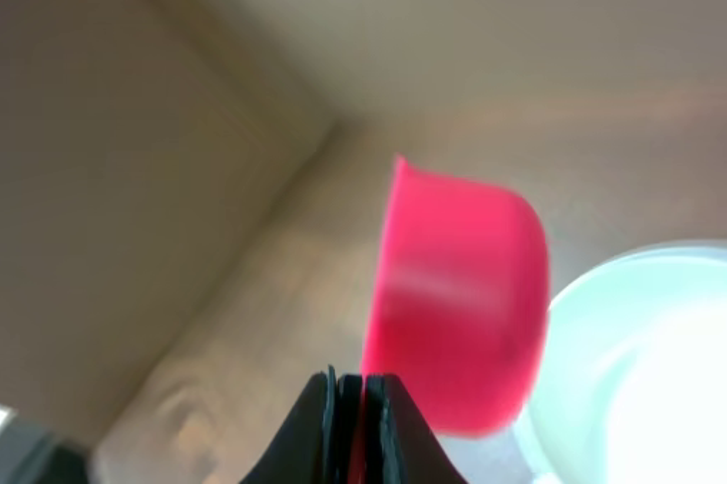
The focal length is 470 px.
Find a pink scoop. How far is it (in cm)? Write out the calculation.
Pixel: (462, 281)
Opposite edges: (440, 430), (479, 184)
Size in the image = sqrt((479 - 440)^2 + (430 - 184)^2) = 249 px
Physical size ≈ 6.6 cm
Depth = focal length * physical size / size in the image = 470 * 6.6 / 249 = 12.5 cm
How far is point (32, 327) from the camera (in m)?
0.730
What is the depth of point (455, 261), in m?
0.116
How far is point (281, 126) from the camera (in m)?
0.916
